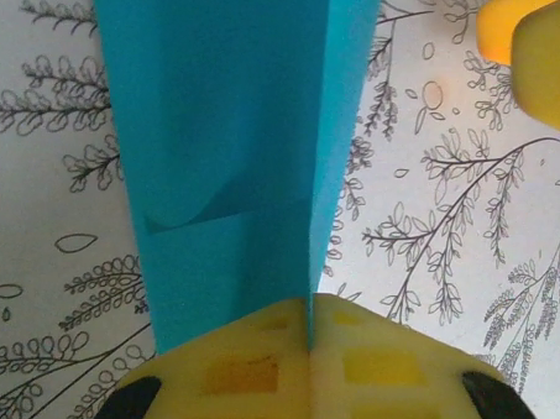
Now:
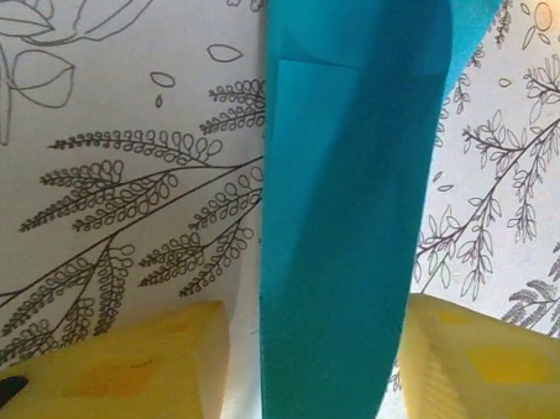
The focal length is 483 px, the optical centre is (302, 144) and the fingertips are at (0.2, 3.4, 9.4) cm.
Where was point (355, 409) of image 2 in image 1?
out of view
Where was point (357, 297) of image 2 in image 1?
out of view
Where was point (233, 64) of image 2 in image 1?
[87, 251]
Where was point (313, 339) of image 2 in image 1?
out of view
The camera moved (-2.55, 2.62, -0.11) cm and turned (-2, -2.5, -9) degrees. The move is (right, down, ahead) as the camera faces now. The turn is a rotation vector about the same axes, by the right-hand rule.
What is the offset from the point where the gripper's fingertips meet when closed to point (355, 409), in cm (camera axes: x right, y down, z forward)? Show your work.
Match in image 1: out of view, so can't triangulate
Depth ≈ 9.6 cm
Right of the camera = (x − centre x) × depth ÷ focal length = (355 − 302) × 9.6 ÷ 483 = 1.1 cm
Down from the camera = (y − centre y) × depth ÷ focal length = (409 − 144) × 9.6 ÷ 483 = 5.3 cm
Offset = (right, down, depth) − fingertips = (1.1, 5.3, 9.6) − (0.2, 3.4, 9.4) = (0.9, 1.9, 0.2) cm
Would the fingertips close on that exact spot? no
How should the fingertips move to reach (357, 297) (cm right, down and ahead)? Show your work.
Match in image 1: out of view, so can't triangulate
Depth ≈ 9.8 cm
Right of the camera = (x − centre x) × depth ÷ focal length = (357 − 302) × 9.8 ÷ 483 = 1.1 cm
Down from the camera = (y − centre y) × depth ÷ focal length = (297 − 144) × 9.8 ÷ 483 = 3.1 cm
Offset = (right, down, depth) − fingertips = (1.1, 3.1, 9.8) − (0.2, 3.4, 9.4) = (0.9, -0.3, 0.4) cm
Would the fingertips close on that exact spot? maybe
